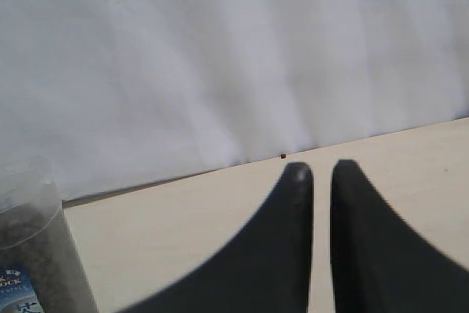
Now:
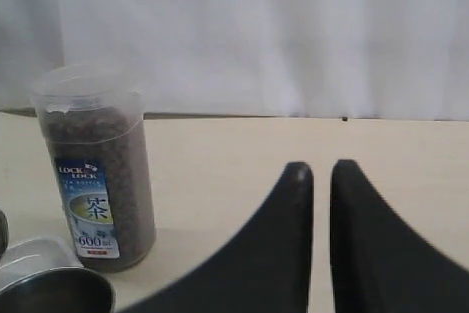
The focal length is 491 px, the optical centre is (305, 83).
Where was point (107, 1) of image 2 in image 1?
[14, 92]
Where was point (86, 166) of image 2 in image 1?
[7, 272]
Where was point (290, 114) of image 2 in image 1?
[230, 164]
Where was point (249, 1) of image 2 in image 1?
[163, 61]
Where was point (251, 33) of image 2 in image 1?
[172, 92]
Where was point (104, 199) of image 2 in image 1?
[35, 302]
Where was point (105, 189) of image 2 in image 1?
[33, 291]
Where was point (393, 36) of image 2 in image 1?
[311, 65]
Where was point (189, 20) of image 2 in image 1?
[105, 93]
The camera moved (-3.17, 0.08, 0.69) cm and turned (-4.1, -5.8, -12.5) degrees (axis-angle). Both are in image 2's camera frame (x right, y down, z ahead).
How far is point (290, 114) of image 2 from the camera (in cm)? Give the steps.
Same point in image 1: (230, 164)
Lens distortion: small
With the camera's turn undone = (230, 164) rotated by (4.1, 5.8, 12.5) degrees = (269, 115)
Parallax in x = 269 - 290 = -21 px
Pixels from centre = 269 - 305 = -36 px
Depth = (focal length · move right - pixels from centre · move ahead) / parallax = (491 · (-3.17) - (-36) · 0.69) / (-21) = (-1556.47 - (-24.84)) / (-21) = -1531.63 / (-21) = 72.9 cm
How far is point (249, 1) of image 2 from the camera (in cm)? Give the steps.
Same point in image 1: (163, 61)
Lens distortion: small
With the camera's turn undone = (163, 61) rotated by (4.1, 5.8, 12.5) degrees = (226, 2)
Parallax in x = 226 - 249 = -23 px
Pixels from centre = 226 - 305 = -79 px
Depth = (focal length · move right - pixels from centre · move ahead) / parallax = (491 · (-3.17) - (-79) · 0.69) / (-23) = (-1556.47 - (-54.51)) / (-23) = -1501.96 / (-23) = 65.3 cm
